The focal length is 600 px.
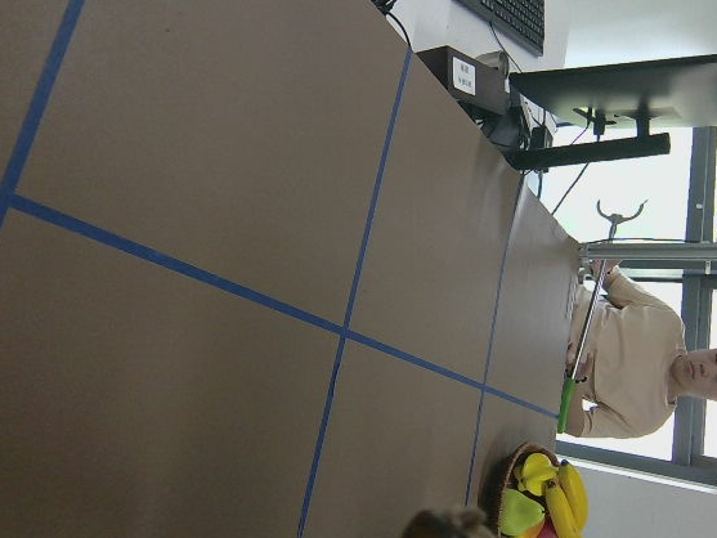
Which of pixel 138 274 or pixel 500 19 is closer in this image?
pixel 138 274

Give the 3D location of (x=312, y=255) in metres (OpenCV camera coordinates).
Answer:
(-0.051, -0.015, 0.661)

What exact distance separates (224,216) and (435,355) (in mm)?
436

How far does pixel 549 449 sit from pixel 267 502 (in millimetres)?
834

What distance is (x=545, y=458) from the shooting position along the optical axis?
1118 millimetres

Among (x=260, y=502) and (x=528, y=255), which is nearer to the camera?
(x=260, y=502)

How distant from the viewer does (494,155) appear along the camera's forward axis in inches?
40.35

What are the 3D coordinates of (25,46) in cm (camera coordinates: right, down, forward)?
(-23.3, -15.6, 42.0)

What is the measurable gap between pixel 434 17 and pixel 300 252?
612 mm

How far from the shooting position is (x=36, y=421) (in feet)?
1.424

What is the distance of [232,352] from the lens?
575 mm

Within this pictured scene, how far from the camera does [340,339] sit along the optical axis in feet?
2.308

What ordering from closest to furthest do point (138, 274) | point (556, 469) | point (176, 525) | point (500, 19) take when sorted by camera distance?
point (138, 274)
point (176, 525)
point (556, 469)
point (500, 19)

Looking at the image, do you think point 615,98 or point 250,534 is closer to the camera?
point 250,534

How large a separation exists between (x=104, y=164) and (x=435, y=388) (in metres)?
0.580

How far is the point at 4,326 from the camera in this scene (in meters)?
0.415

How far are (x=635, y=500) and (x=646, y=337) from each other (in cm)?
60.2

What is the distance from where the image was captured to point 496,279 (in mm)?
1043

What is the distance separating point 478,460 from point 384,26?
2.290 feet

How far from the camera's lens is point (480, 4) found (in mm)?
1161

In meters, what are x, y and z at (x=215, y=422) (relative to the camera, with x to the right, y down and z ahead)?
(-0.133, 0.143, 0.562)

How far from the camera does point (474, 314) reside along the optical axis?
38.51 inches

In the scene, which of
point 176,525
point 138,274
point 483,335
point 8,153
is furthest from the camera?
point 483,335
